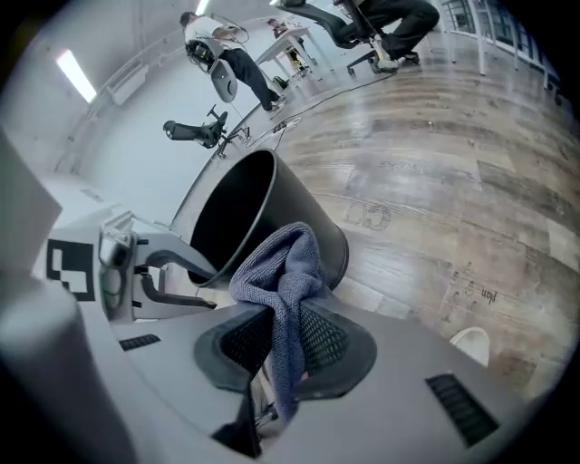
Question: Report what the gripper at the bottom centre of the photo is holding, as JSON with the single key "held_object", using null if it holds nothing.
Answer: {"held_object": "blue-grey cloth"}

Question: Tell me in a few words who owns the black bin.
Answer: Can't tell from the photo.

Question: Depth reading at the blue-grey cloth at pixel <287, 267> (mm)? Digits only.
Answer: 104

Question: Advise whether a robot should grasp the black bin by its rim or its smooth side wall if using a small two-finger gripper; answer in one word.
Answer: Rim

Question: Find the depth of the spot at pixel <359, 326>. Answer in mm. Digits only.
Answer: 55

